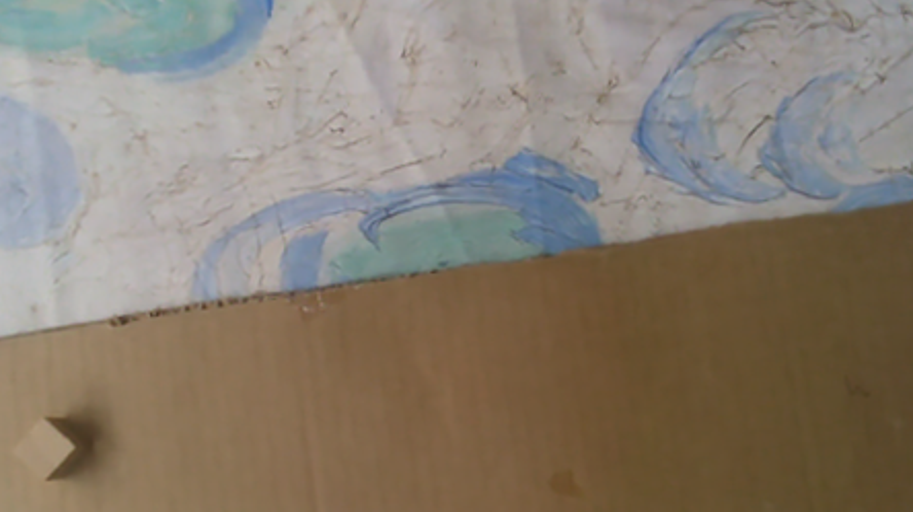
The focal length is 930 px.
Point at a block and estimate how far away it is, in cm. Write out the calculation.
Position in the image: (50, 449)
Edges: (31, 426), (72, 467)
Span in pixels = √((72 − 31)² + (467 − 426)²) = 58 px
Real span ≈ 2.4 cm
Distance = focal length × real span / span in pixels = 930 × 2.4 / 58 = 38.5 cm
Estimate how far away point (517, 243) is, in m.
0.429
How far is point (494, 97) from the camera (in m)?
0.432
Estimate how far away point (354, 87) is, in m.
0.433
